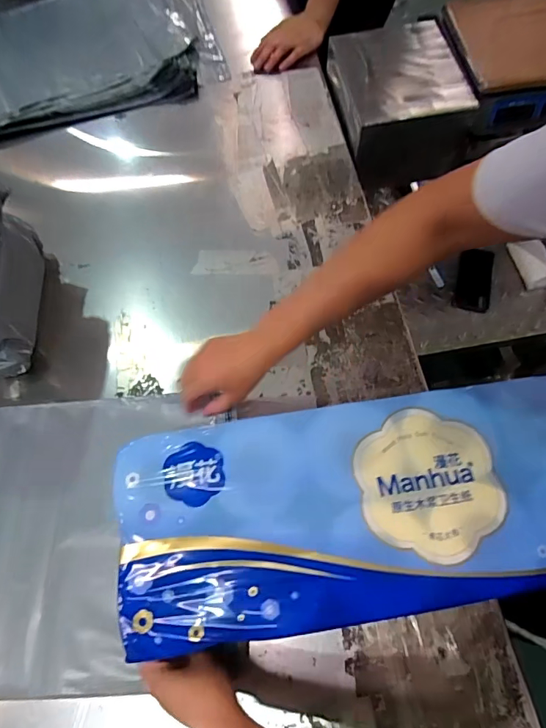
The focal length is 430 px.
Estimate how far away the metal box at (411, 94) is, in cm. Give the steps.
Opposite edges: (384, 27), (430, 178)
Real span ≈ 28.6 cm
Span in pixels = √((430 − 384)² + (178 − 27)²) = 158 px
Distance = focal length × real span ÷ span in pixels = 430 × 28.6 ÷ 158 = 77.8 cm
